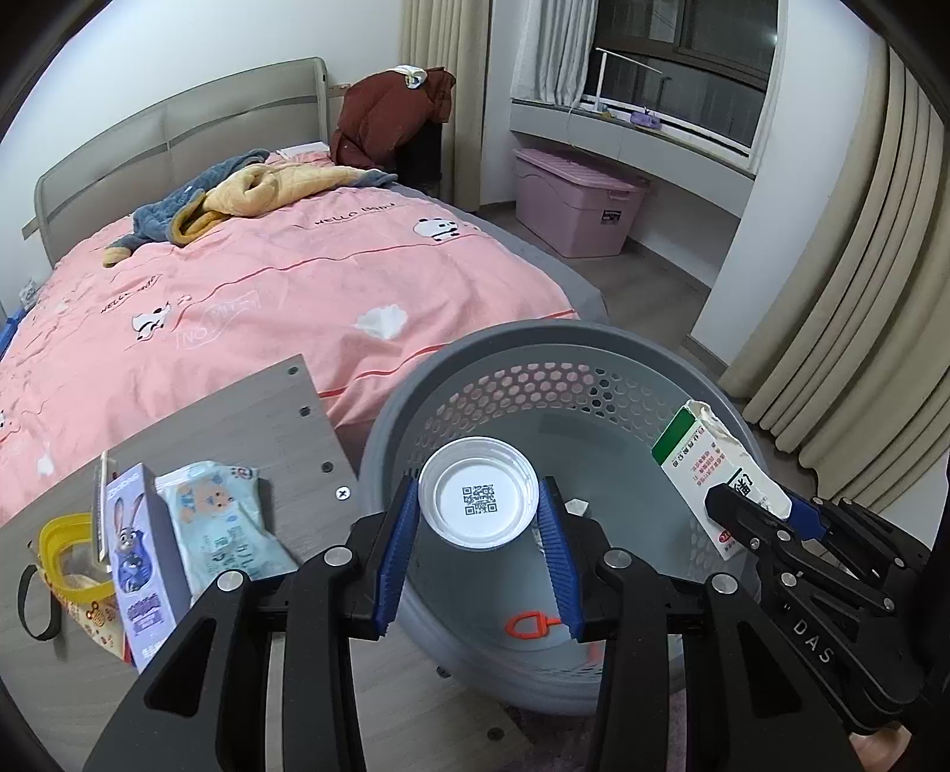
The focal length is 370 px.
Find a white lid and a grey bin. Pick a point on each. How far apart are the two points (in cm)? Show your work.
White lid: pixel (476, 483), depth ≈ 12.5 cm
Grey bin: pixel (582, 398), depth ≈ 31.7 cm
Difference across the image ≈ 10.0 cm
Depth difference = 31.7 - 12.5 = 19.2 cm
Straight-line distance = √(difference across the image² + depth difference²) = √(10.0² + 19.2²) = 21.6 cm
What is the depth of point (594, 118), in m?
1.278
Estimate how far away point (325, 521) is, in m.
0.188
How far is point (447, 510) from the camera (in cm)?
12.1
